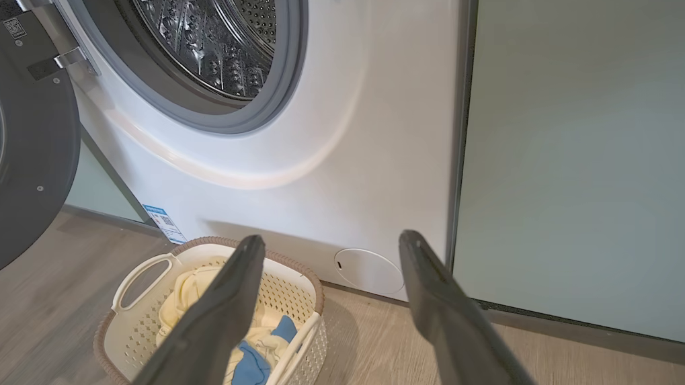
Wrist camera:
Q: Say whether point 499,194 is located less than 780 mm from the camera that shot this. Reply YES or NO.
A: YES
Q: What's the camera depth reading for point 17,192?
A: 404 mm
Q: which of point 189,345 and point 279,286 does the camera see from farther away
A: Point 279,286
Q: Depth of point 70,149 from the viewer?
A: 446 mm
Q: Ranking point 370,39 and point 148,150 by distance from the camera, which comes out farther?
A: Point 148,150
